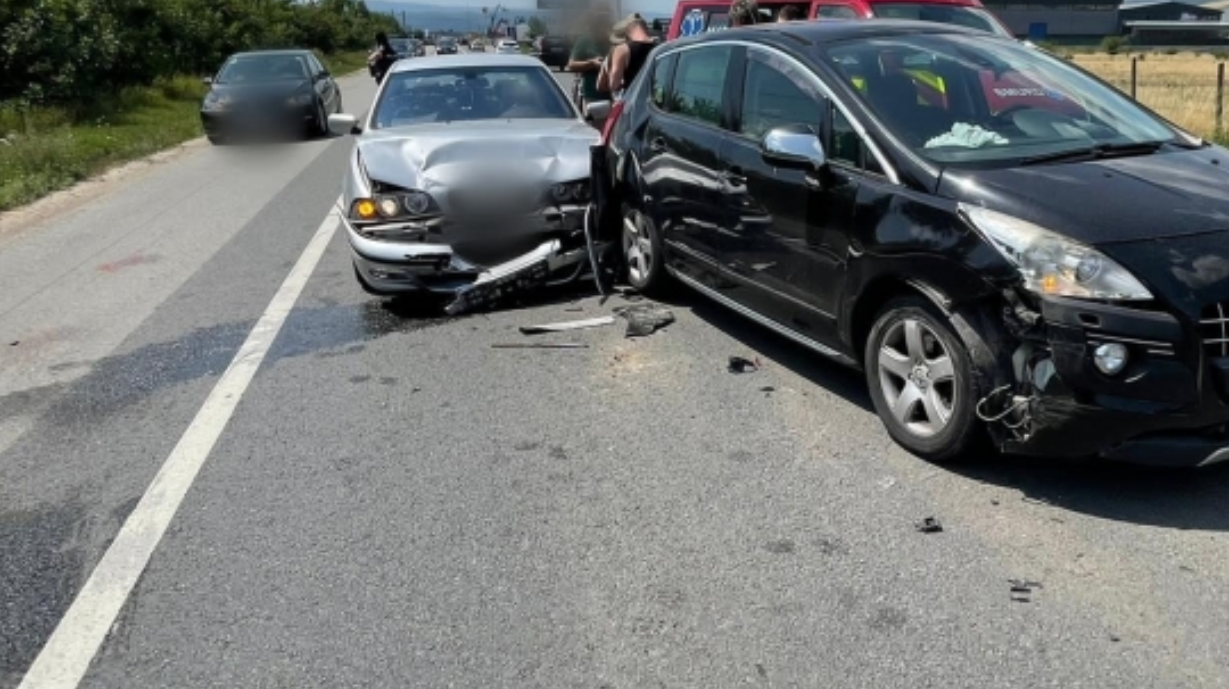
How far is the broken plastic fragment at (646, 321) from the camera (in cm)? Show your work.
Opposite edges: (624, 329), (675, 316)
Real span ≈ 32.2 cm
Apparent span = √((675 − 624)² + (329 − 316)²) = 53 px
Focal length ≈ 1060 px
Distance from the camera = focal length × real span ÷ apparent span = 1060 × 32.2 ÷ 53 = 644.0 cm
